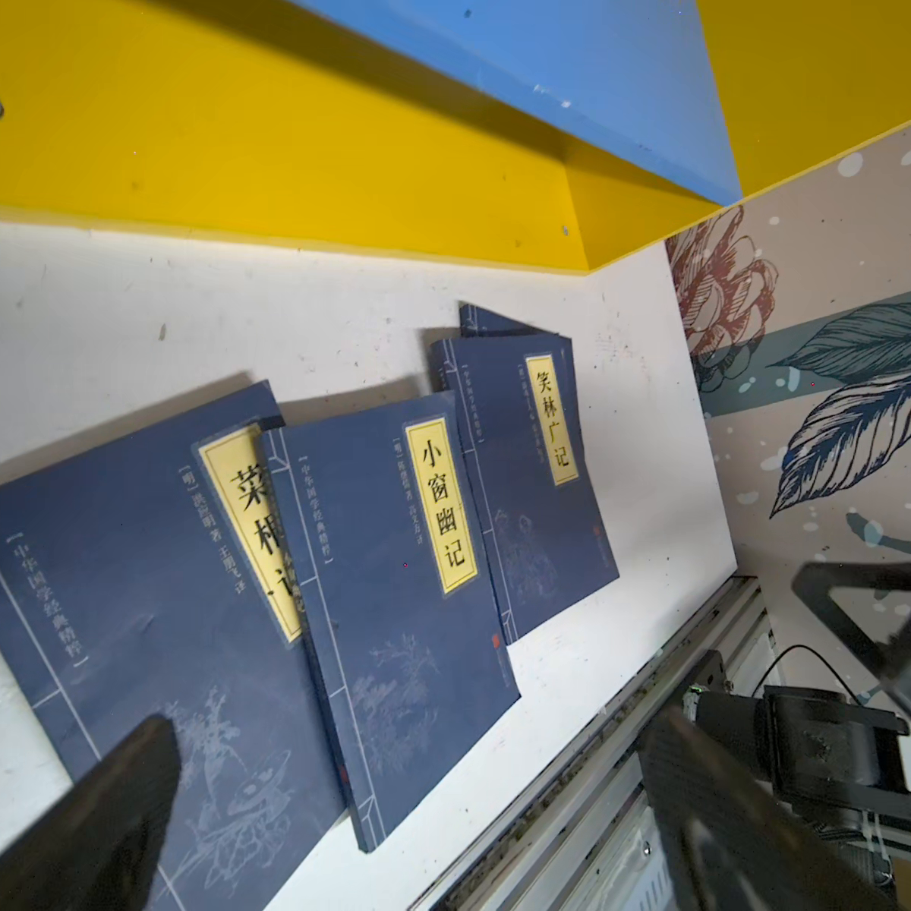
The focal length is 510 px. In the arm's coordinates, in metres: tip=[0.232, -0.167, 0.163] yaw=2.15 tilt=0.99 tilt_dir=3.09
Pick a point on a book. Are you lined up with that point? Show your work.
Book: pixel (370, 485)
Going straight down, the gripper lands at: (154, 668)
Error right in the picture ≈ 0.093 m
Error up in the picture ≈ 0.077 m
Picture right, in the arm's axes = (cos(yaw), sin(yaw)) = (cos(2.15), sin(2.15)) = (-0.547, 0.837)
Picture up, in the arm's axes = (-sin(yaw), cos(yaw)) = (-0.837, -0.547)
Move = error right × picture right + error up × picture up = 0.093 × (-0.547, 0.837) + 0.077 × (-0.837, -0.547) = (-0.115, 0.036) m
Goal = tip + move = (0.232, -0.167) + (-0.115, 0.036) = (0.117, -0.131) m
Distance to move = √((-0.115)² + 0.036²) = 0.121 m
Lined up (within 0.02 m)? 0.121 ≥ 0.02, so no
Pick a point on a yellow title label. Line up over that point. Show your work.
Yellow title label: pixel (537, 365)
Going straight down, the gripper lands at: (154, 668)
Error right in the picture ≈ 0.246 m
Error up in the picture ≈ 0.181 m
Picture right, in the arm's axes = (cos(yaw), sin(yaw)) = (cos(2.15), sin(2.15)) = (-0.547, 0.837)
Picture up, in the arm's axes = (-sin(yaw), cos(yaw)) = (-0.837, -0.547)
Move = error right × picture right + error up × picture up = 0.246 × (-0.547, 0.837) + 0.181 × (-0.837, -0.547) = (-0.286, 0.107) m
Goal = tip + move = (0.232, -0.167) + (-0.286, 0.107) = (-0.054, -0.060) m
Distance to move = √((-0.286)² + 0.107²) = 0.305 m
Lined up before moving (within 0.02 m)? 0.305 ≥ 0.02, so no
